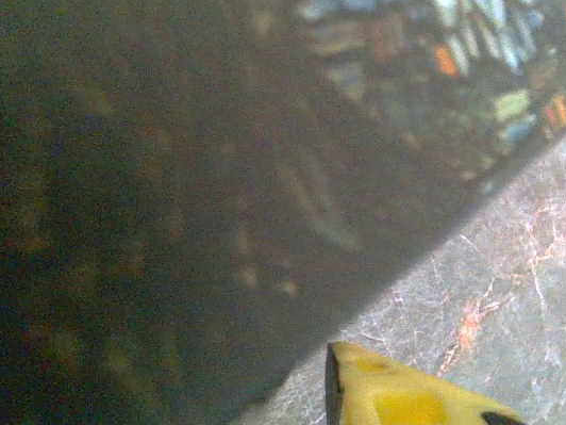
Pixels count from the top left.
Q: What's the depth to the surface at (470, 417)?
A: 63 millimetres.
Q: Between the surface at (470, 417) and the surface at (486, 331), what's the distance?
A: 117 millimetres.
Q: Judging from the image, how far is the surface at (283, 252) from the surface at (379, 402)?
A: 53 millimetres.
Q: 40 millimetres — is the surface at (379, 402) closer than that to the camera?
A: No.
